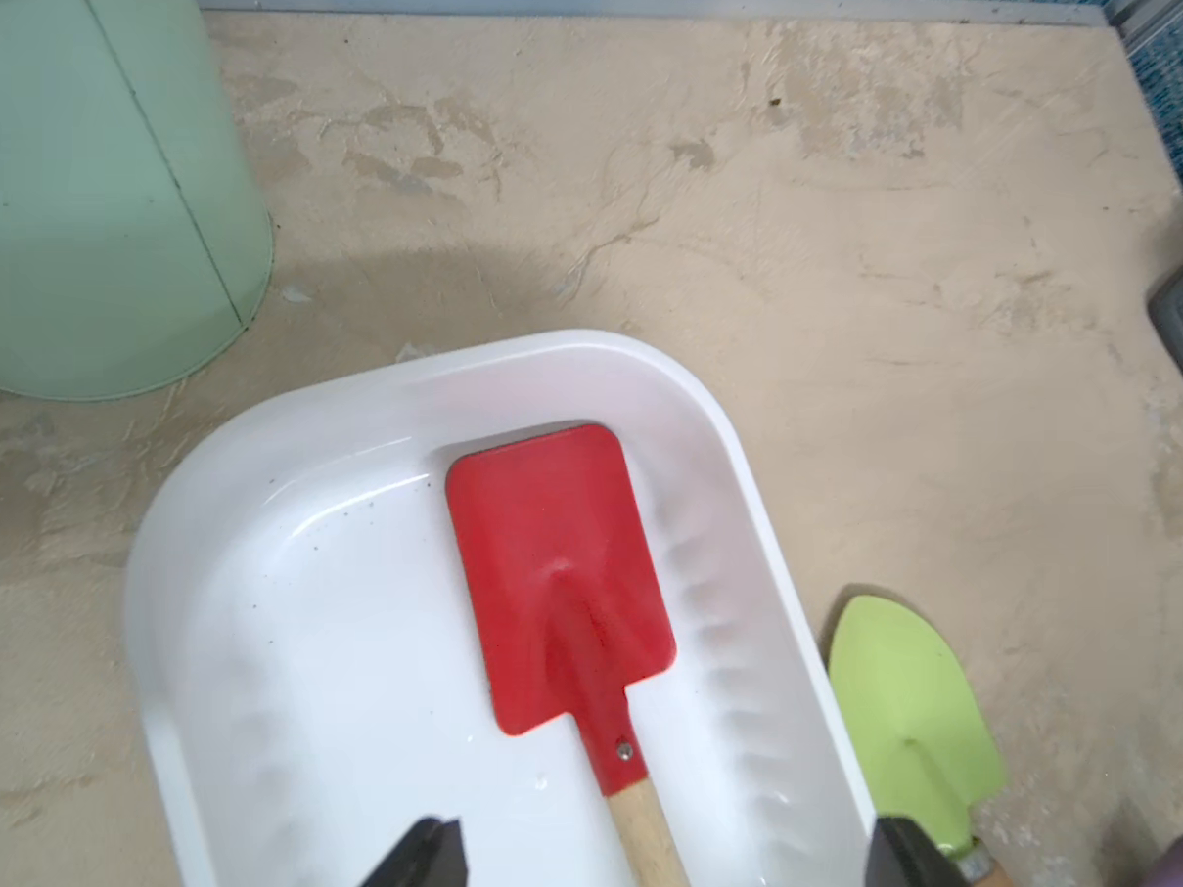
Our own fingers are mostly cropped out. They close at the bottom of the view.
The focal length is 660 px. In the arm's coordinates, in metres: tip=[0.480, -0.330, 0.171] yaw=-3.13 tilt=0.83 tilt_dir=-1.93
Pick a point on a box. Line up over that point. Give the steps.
Box: at (270, 683)
Where the gripper would land: (513, 759)
Gap right in the image ≈ -0.075 m
Gap up in the image ≈ 0.023 m
Image right, in the arm's axes = (cos(yaw), sin(yaw)) = (cos(-3.13), sin(-3.13)) = (-1.000, -0.012)
Image up, in the arm's axes = (-sin(yaw), cos(yaw)) = (0.012, -1.000)
Move = gap right · image right + gap up · image up = -0.075 · (-1.000, -0.012) + 0.023 · (0.012, -1.000) = (0.075, -0.022) m
Goal = tip + move = (0.480, -0.330) + (0.075, -0.022) = (0.555, -0.352) m
Distance to move = √(0.075² + (-0.022)²) = 0.078 m
Lined up before moving (within 0.02 m)? 0.078 ≥ 0.02, so no
